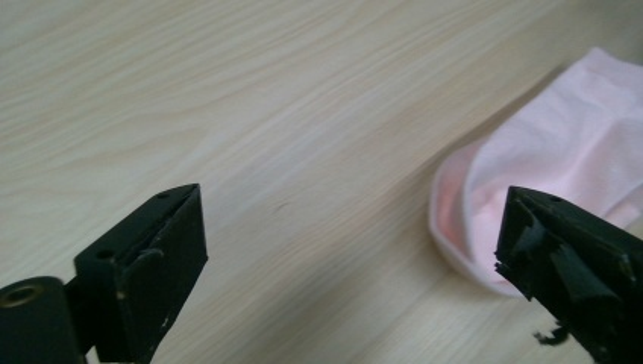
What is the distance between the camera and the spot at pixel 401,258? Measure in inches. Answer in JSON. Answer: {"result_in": 6.2}
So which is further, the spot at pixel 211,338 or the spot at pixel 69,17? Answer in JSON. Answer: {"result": "spot at pixel 69,17"}
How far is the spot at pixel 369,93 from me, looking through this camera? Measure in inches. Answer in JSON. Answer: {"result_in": 7.7}
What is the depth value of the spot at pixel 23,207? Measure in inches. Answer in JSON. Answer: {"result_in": 5.9}
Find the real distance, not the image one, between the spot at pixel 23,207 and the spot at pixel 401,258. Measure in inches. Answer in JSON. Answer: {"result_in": 7.0}
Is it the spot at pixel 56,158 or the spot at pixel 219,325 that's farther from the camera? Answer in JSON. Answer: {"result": "spot at pixel 56,158"}
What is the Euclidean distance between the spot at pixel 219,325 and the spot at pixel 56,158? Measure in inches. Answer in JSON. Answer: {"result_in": 4.5}
